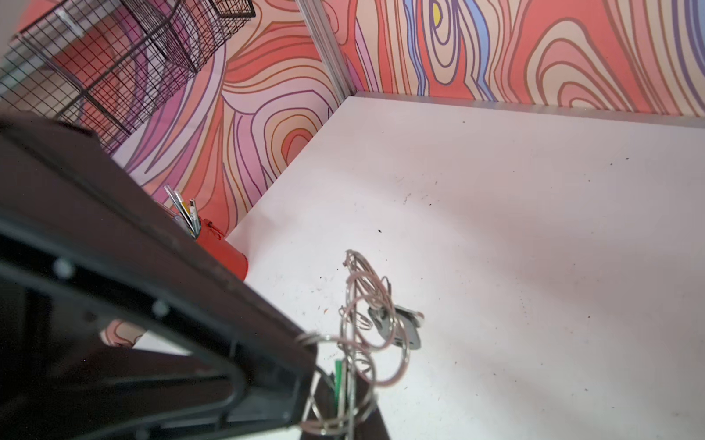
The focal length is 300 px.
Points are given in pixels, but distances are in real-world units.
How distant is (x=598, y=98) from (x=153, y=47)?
2.229ft

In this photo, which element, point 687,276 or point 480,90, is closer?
point 687,276

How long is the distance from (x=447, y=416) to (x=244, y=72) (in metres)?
0.629

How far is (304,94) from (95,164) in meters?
0.691

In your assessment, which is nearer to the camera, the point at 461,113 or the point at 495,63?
the point at 495,63

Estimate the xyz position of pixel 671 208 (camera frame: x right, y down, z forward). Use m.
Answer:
(0.337, -0.011, 0.328)

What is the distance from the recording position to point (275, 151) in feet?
2.251

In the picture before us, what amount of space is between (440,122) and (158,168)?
0.524 m

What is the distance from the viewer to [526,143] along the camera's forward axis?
17.61 inches

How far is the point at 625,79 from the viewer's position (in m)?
0.408

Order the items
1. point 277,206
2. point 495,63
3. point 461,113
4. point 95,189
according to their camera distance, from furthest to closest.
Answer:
point 277,206 > point 461,113 > point 495,63 > point 95,189

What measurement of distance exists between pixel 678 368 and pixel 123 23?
0.744 m

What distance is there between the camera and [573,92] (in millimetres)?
458

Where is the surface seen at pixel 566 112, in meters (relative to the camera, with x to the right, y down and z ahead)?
(0.322, -0.151, 0.462)

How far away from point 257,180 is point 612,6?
63.1cm

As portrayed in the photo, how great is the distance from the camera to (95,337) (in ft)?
0.257

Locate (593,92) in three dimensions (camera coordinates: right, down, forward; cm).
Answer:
(34.6, -17.1, 44.2)

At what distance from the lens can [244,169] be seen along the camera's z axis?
25.38 inches

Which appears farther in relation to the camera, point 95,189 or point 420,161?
point 420,161

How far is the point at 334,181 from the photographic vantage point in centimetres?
57.2

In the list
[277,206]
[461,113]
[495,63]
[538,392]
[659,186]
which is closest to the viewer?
[538,392]

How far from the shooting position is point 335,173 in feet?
1.917

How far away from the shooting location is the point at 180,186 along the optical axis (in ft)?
1.841
